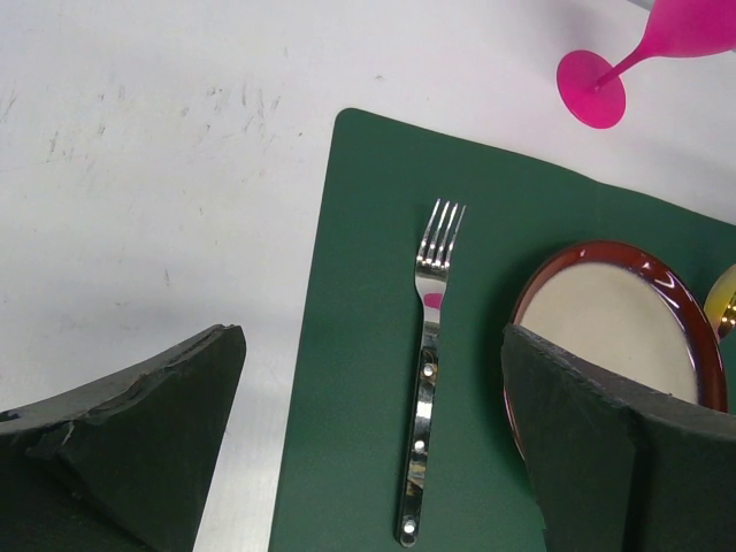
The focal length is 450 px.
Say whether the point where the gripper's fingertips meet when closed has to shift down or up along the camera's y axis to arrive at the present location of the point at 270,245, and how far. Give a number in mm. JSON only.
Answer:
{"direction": "up", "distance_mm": 39}

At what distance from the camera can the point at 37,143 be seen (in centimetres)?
24.6

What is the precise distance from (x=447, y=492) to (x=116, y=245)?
9.66 inches

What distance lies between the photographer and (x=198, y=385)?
11.4cm

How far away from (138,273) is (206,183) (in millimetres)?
66

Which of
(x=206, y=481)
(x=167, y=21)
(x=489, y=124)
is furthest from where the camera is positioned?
(x=489, y=124)

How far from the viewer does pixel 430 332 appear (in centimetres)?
29.1

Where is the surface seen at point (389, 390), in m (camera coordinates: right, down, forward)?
(0.013, 0.069, 0.282)

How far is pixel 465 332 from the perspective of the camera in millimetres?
305

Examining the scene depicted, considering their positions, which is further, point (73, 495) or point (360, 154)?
point (360, 154)

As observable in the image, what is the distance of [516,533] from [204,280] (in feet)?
0.83

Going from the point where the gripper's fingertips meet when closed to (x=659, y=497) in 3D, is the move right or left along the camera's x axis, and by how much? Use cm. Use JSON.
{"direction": "right", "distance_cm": 4.4}

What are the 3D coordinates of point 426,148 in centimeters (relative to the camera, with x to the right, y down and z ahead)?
(4.2, -9.5, 32.5)

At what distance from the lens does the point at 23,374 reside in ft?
0.74

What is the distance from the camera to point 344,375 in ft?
0.90

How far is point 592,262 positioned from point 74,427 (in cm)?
34.8

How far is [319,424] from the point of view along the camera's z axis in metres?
0.27

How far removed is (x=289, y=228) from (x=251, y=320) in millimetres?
62

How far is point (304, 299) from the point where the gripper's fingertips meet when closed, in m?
0.13

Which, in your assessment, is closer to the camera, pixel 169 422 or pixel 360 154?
pixel 169 422

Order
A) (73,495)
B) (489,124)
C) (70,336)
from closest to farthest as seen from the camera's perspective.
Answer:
(73,495) < (70,336) < (489,124)

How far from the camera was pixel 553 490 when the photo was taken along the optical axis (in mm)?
106

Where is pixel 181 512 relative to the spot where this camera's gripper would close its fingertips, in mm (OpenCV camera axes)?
(-44, 36, -45)

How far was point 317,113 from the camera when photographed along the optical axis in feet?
0.99

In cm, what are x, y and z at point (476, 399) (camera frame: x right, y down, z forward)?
(7.2, 7.9, 29.9)

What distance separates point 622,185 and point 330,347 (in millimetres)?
290

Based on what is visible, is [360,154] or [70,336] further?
[360,154]
